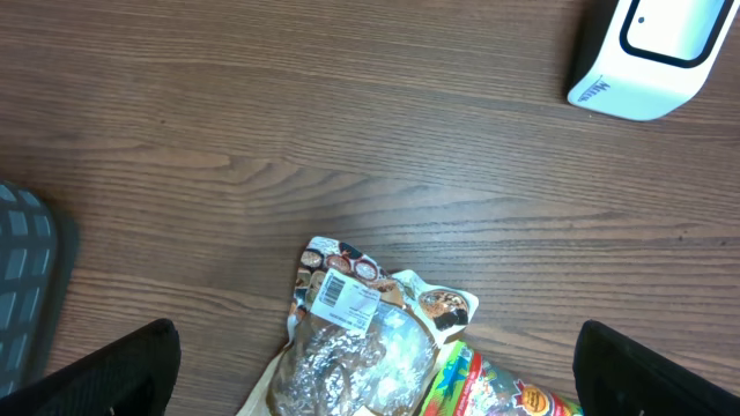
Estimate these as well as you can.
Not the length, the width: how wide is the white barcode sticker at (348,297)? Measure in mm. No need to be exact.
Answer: approximately 49 millimeters
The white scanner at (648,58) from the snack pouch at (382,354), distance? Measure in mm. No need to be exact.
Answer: approximately 318 millimeters
